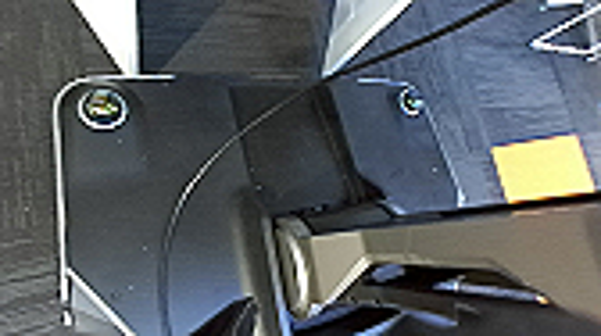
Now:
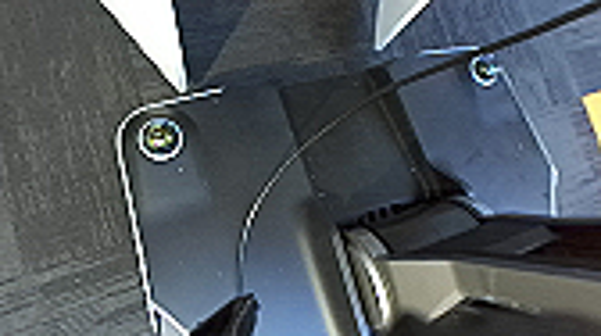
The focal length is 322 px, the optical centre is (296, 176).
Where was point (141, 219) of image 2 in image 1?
[69, 184]
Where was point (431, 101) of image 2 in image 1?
[364, 120]
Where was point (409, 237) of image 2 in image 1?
[332, 224]
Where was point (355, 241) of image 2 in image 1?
[284, 226]
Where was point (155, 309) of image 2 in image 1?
[67, 272]
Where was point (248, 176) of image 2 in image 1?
[188, 158]
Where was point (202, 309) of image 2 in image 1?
[120, 280]
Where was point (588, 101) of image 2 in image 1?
[496, 153]
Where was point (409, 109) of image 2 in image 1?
[345, 123]
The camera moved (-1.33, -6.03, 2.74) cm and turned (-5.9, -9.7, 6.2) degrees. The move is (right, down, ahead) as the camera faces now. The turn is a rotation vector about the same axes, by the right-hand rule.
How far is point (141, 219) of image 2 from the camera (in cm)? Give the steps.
In image 1: (69, 184)
Lens distortion: small
Corrected for the turn = (69, 184) rotated by (5.9, 9.7, -6.2) degrees = (143, 171)
Shift in y = 171 - 219 = -48 px
Pixels from centre = 171 - 176 = -5 px
Depth = (focal length * move down - pixels from centre * move ahead) / shift = (322 * (-6.03) - (-5) * 2.74) / (-48) = (-1941.66 - (-13.7)) / (-48) = -1927.96 / (-48) = 40.2 cm
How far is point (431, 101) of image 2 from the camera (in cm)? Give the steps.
In image 1: (364, 120)
Lens distortion: small
Corrected for the turn = (364, 120) rotated by (5.9, 9.7, -6.2) degrees = (417, 70)
Shift in y = 70 - 101 = -31 px
Pixels from centre = 70 - 176 = -106 px
Depth = (focal length * move down - pixels from centre * move ahead) / shift = (322 * (-6.03) - (-106) * 2.74) / (-31) = (-1941.66 - (-290.44)) / (-31) = -1651.22 / (-31) = 53.3 cm
